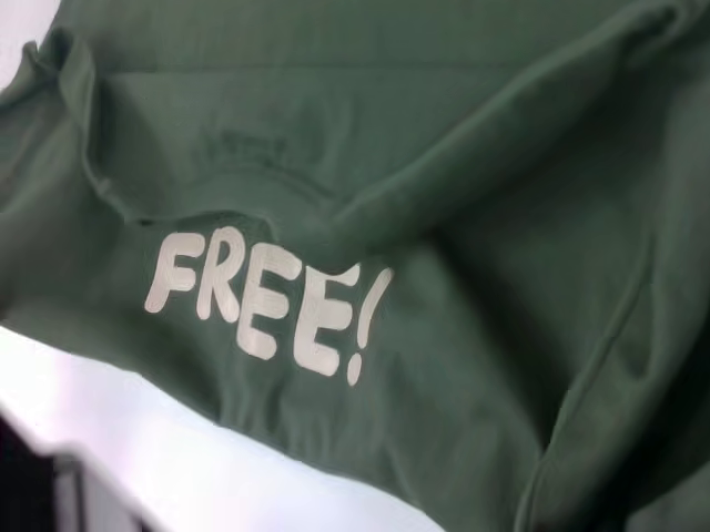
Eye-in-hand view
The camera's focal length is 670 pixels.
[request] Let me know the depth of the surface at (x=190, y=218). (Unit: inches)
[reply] ~15.3 inches
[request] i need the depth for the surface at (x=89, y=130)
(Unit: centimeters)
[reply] ~46.7 centimeters
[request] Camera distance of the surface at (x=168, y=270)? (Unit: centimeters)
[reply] ~39.5 centimeters
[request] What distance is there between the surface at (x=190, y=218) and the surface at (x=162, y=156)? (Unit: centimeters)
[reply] ~5.6 centimeters
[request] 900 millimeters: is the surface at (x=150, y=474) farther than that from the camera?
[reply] no
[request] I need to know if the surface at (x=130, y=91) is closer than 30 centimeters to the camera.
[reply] no
